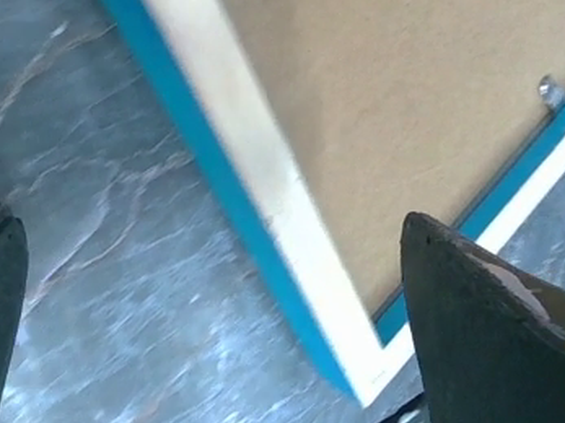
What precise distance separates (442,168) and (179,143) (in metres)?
0.098

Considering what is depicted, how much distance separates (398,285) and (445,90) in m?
0.065

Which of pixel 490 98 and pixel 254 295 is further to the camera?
pixel 490 98

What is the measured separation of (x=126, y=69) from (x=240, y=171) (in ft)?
0.116

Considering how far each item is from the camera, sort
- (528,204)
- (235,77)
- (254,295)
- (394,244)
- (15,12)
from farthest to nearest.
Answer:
(528,204) → (394,244) → (254,295) → (235,77) → (15,12)

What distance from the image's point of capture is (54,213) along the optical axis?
15.4 centimetres

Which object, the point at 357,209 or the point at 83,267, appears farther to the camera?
the point at 357,209

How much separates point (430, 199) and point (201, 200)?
0.285 ft

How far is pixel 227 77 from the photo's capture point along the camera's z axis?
0.152 m

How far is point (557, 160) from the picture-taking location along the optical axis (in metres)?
0.265

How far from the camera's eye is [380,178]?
21.3 centimetres

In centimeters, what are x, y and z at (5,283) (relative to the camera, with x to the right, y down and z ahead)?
(-5.3, 1.4, 13.1)

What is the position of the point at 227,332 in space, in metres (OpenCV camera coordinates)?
(-0.016, 0.034, 0.205)

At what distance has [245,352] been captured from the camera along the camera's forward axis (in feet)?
0.700

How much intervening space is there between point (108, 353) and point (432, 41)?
0.414ft

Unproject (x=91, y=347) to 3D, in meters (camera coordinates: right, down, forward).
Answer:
(-0.047, 0.033, 0.174)

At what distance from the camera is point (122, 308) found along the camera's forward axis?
176 millimetres

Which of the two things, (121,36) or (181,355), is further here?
(181,355)

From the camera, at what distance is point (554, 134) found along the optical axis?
263mm

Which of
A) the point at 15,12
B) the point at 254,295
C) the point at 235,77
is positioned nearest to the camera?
the point at 15,12

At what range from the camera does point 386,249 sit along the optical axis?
22.8cm

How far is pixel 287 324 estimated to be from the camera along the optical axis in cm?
22.1

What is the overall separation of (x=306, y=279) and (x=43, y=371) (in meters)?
0.071
